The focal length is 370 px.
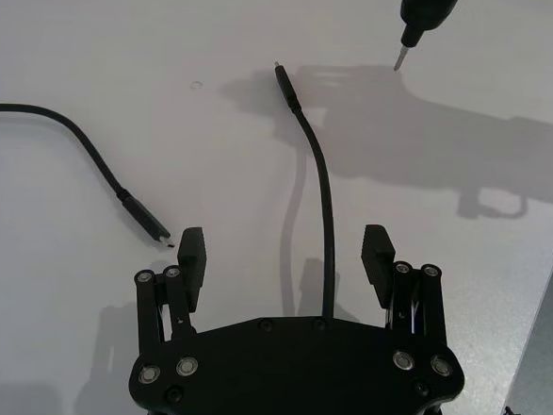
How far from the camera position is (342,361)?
0.10 meters

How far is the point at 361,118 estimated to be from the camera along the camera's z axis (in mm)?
250

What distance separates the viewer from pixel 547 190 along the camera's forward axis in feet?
0.76

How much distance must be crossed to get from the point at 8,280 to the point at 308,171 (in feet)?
0.55

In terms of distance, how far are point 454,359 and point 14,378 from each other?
17.2 centimetres

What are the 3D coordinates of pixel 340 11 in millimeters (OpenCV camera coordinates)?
(55, -167, 314)

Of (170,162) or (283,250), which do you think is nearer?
(283,250)

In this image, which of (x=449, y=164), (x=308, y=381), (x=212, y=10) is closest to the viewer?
(x=308, y=381)

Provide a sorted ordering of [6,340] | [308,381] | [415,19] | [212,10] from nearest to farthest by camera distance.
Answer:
1. [308,381]
2. [6,340]
3. [415,19]
4. [212,10]

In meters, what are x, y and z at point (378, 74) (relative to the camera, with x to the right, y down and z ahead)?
(0.076, -0.099, 0.274)

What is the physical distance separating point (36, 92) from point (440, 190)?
27.0 centimetres

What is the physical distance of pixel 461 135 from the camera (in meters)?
0.25

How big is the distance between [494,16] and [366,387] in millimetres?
358

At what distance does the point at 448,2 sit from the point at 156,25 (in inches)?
8.42

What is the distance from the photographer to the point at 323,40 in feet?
0.96

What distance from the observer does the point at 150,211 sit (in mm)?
202

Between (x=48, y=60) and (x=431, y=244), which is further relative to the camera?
(x=48, y=60)

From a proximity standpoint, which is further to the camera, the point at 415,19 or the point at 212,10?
the point at 212,10

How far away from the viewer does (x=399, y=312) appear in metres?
0.14

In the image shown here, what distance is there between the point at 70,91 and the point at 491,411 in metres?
0.30

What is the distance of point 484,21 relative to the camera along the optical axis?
1.050 feet

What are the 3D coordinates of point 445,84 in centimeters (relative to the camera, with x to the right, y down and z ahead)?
(12.5, -9.1, 27.4)

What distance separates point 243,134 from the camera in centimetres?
23.6
